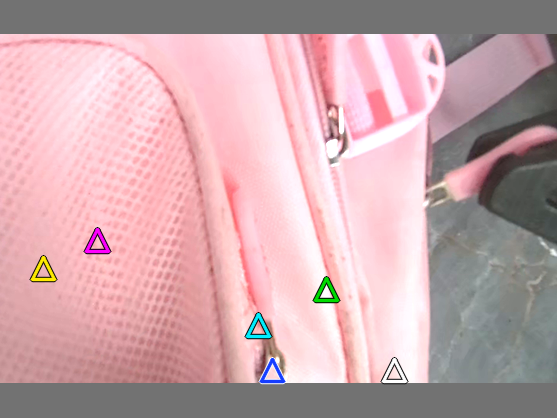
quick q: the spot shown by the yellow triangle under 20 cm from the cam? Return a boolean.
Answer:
true
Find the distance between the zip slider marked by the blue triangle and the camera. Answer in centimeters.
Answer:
It's about 10.7 cm away.
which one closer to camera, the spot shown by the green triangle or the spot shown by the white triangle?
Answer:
It's the spot shown by the green triangle.
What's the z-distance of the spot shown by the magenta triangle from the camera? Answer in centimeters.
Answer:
Approximately 8.9 cm.
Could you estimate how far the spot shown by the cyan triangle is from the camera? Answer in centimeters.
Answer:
Maybe 10.3 cm.
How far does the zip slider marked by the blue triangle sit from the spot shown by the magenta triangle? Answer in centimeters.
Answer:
Approximately 5.6 cm.
